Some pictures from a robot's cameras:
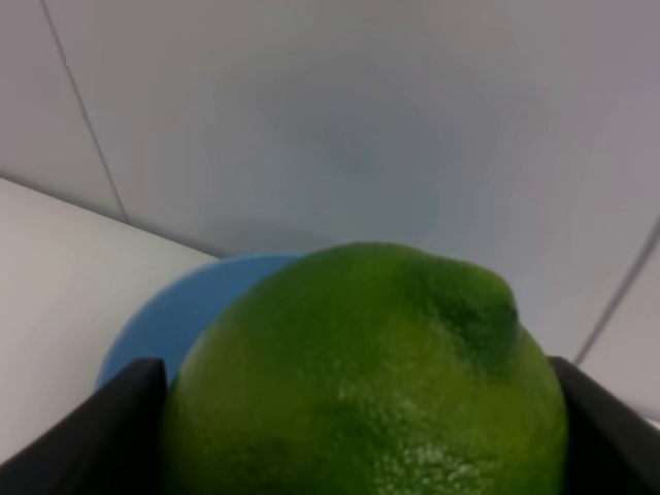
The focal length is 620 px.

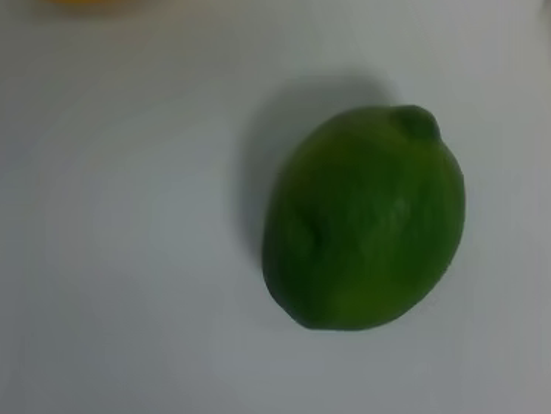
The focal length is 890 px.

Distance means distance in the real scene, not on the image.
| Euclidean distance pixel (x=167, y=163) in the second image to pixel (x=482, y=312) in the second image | 13.0 cm |
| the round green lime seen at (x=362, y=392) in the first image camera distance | 7.7 cm |
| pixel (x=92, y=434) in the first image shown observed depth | 8.8 cm |
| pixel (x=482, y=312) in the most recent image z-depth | 32.4 cm |
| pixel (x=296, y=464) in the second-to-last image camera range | 7.5 cm |
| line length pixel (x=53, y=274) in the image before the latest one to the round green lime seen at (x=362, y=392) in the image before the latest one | 49.6 cm |
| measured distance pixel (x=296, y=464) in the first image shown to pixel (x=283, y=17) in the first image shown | 27.1 cm |
